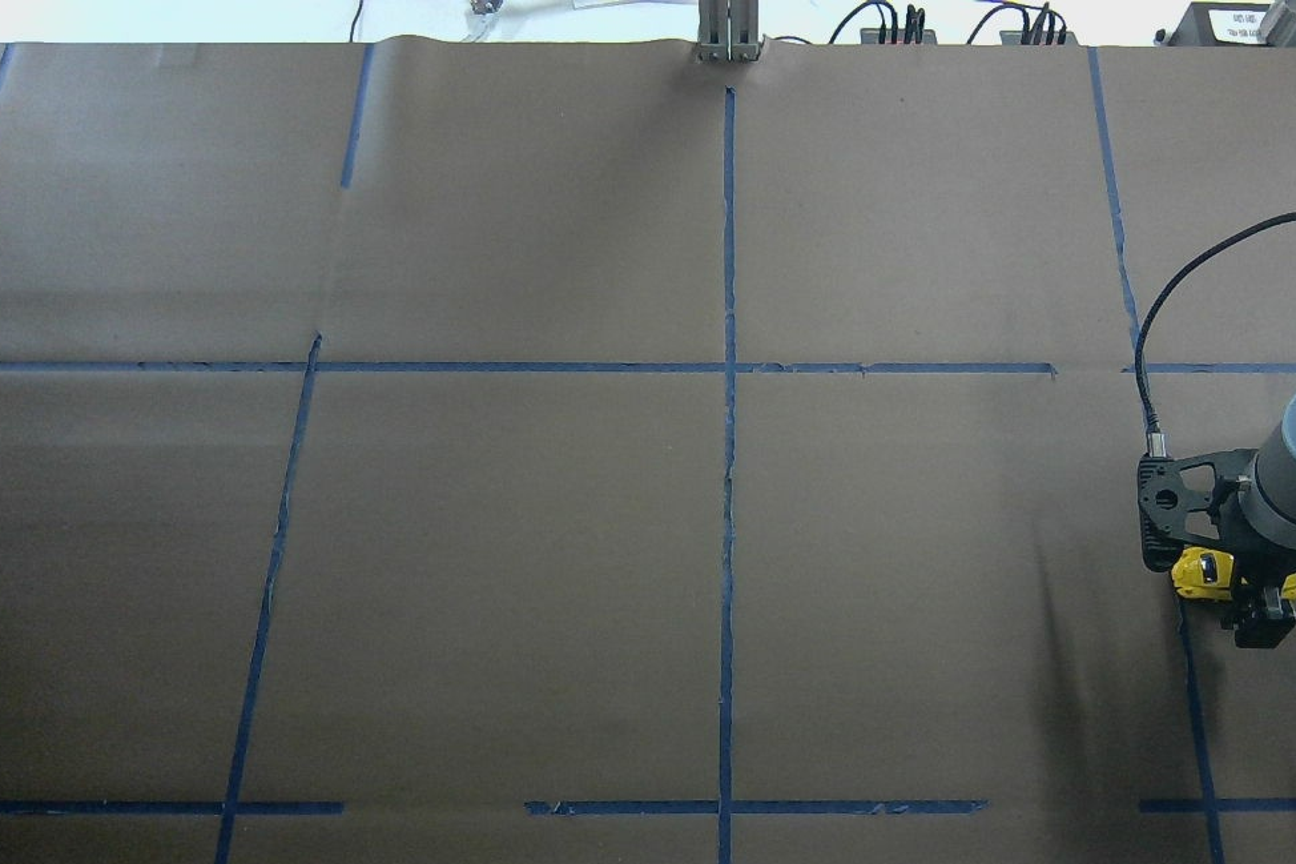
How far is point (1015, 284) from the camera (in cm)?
93.6
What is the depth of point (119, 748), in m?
0.764
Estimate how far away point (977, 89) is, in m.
1.024
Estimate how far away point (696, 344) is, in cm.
90.4
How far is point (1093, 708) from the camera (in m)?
0.787
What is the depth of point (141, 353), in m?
0.894
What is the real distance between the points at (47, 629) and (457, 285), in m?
0.466
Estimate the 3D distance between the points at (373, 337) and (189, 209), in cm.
25.6
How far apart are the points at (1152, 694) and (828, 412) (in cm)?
37.6
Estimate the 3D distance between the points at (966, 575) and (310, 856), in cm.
58.8
